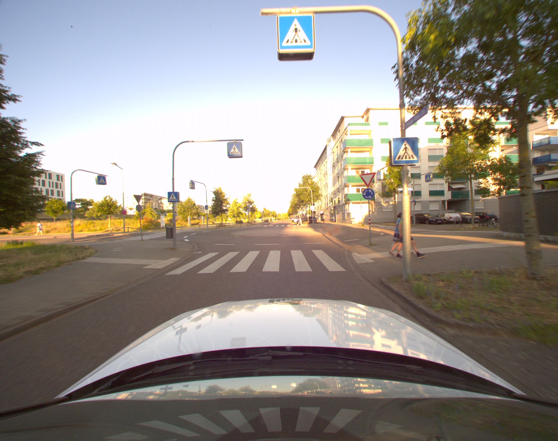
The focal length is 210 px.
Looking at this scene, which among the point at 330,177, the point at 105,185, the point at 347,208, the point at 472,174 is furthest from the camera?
the point at 330,177

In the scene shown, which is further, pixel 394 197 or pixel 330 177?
pixel 330 177

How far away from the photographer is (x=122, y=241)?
1825 cm

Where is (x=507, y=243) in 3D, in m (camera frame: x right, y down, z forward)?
(8.74, 0.94, 8.12)

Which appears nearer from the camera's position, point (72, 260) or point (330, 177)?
point (72, 260)

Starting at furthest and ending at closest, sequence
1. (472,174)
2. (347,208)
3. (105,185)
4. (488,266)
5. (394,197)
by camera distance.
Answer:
1. (347,208)
2. (394,197)
3. (105,185)
4. (472,174)
5. (488,266)

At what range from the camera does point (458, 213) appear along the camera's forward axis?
88.6ft

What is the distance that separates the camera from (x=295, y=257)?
8.30 m

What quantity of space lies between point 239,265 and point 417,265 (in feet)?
18.1

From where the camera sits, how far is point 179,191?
464 inches

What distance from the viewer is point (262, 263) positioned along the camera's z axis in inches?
289

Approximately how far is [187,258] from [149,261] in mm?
1387

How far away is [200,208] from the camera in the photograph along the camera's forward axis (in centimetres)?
5033

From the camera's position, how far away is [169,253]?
1040cm

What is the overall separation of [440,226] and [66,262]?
3049 cm

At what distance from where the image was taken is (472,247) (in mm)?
7846

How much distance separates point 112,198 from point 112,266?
1223 inches

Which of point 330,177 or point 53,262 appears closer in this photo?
point 53,262

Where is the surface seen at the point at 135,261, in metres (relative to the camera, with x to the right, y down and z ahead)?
(-5.86, 1.64, 8.31)

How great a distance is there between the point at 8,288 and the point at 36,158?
26.7ft

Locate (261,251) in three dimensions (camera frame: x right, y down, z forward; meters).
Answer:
(-1.05, 1.53, 10.03)

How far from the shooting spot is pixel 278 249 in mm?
10678

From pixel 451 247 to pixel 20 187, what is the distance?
16915 mm
